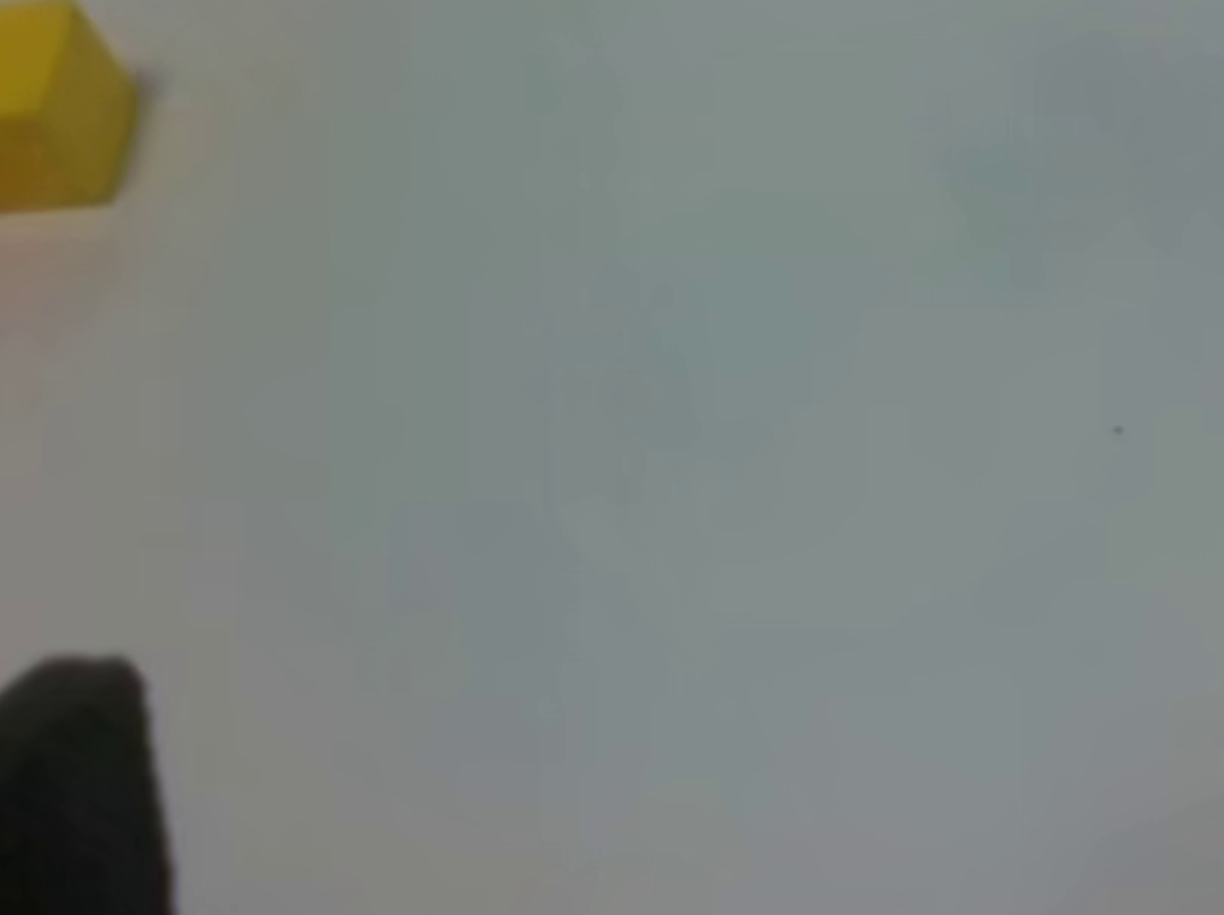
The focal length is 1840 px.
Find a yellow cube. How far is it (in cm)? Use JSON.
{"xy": [16, 110], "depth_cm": 41.9}
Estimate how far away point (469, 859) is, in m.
0.337
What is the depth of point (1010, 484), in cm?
36.7
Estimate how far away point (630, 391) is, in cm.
39.4
